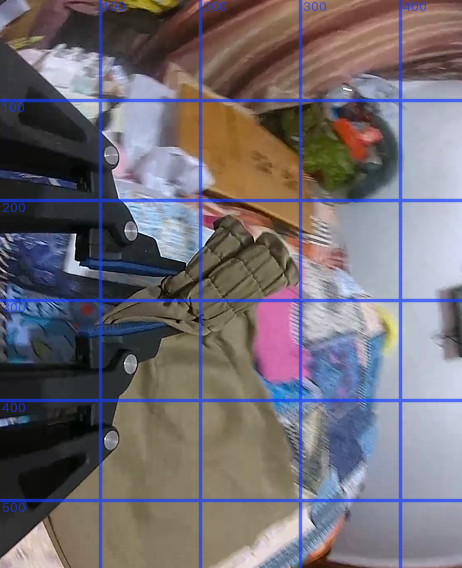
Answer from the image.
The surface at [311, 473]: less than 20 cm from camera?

nope

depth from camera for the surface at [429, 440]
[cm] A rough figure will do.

95 cm

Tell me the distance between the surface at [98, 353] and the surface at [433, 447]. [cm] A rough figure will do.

183 cm

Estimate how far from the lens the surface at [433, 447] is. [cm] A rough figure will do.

91 cm

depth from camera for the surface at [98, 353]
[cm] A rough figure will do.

7 cm

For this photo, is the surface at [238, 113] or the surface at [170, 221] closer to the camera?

the surface at [170, 221]

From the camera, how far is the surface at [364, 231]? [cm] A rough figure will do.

143 cm

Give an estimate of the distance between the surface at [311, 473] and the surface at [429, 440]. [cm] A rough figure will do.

136 cm

